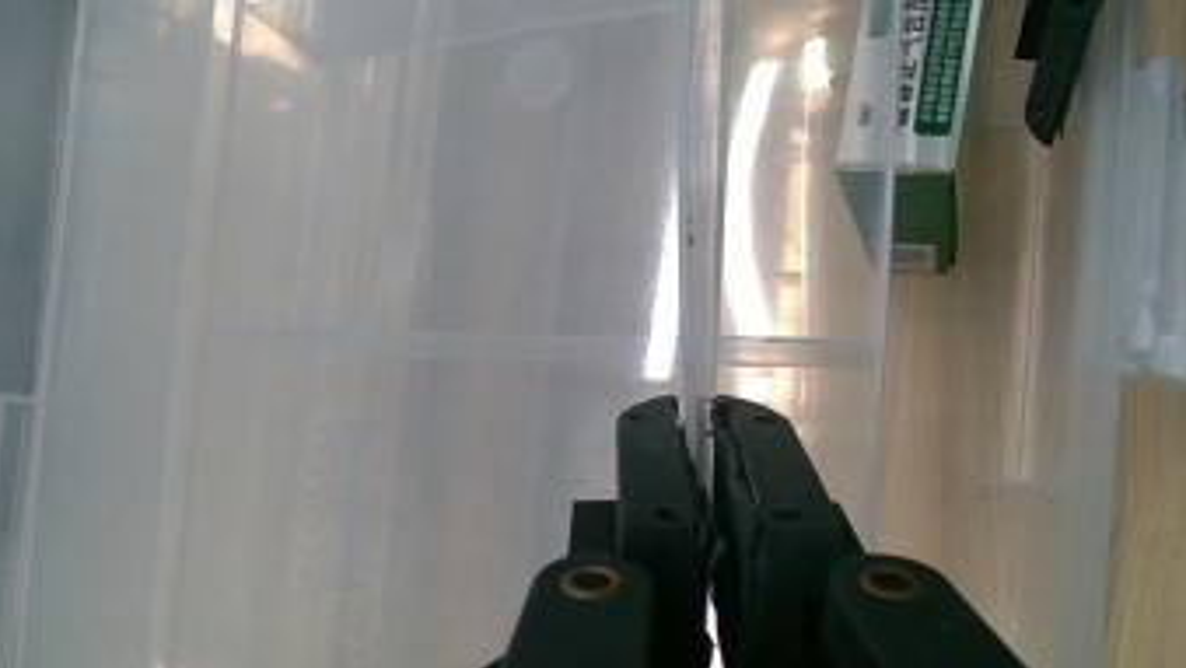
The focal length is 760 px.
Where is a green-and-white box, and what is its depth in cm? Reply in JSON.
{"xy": [932, 50], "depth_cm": 17.6}
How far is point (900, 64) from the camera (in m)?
0.18
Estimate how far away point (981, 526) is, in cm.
25.3
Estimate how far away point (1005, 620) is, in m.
0.25
